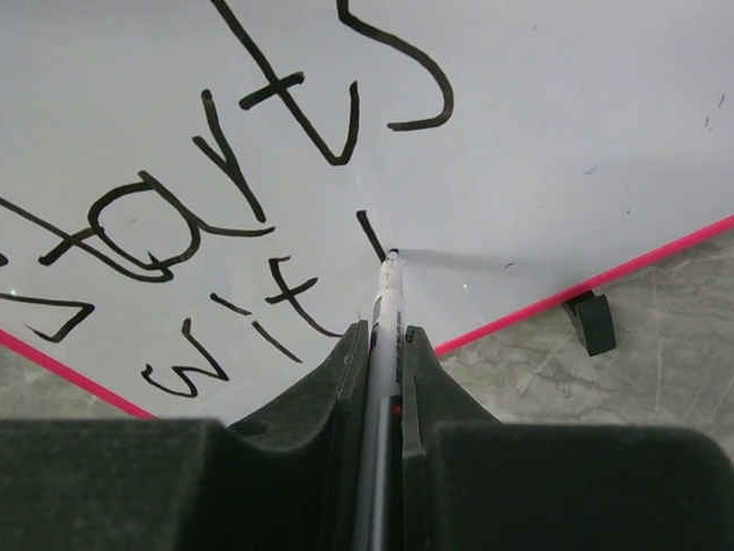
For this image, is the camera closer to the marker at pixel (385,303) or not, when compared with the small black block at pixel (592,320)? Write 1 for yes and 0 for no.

1

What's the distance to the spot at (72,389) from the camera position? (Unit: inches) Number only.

13.0

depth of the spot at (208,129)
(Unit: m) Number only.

0.152

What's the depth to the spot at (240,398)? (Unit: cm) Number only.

24.4

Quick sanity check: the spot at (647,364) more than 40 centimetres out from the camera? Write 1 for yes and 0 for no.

0

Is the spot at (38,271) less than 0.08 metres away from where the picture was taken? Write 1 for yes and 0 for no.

0

